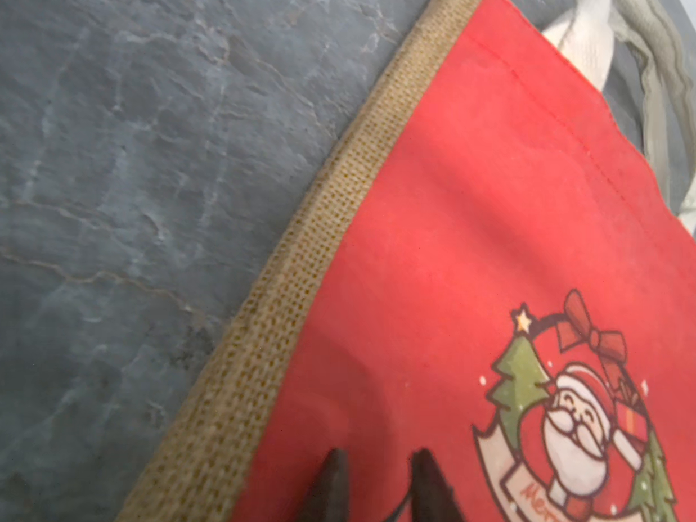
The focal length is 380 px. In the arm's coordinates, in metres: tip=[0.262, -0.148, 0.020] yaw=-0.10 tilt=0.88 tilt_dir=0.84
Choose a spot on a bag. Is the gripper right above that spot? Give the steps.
Bag: at (490, 309)
Going straight down, the gripper lands at: (362, 451)
Gap right in the image ≈ 0.054 m
Gap up in the image ≈ 0.037 m
Image right, in the arm's axes = (cos(yaw), sin(yaw)) = (cos(-0.10), sin(-0.10)) = (0.995, -0.100)
Image up, in the arm's axes = (-sin(yaw), cos(yaw)) = (0.100, 0.995)
Move = gap right * image right + gap up * image up = 0.054 * (0.995, -0.100) + 0.037 * (0.100, 0.995) = (0.057, 0.031) m
New position = tip + move = (0.262, -0.148) + (0.057, 0.031) = (0.319, -0.117) m
Distance to move = sqrt(0.057^2 + 0.031^2) = 0.065 m
Lined up (within 0.02 m)? 0.065 >= 0.02, so no
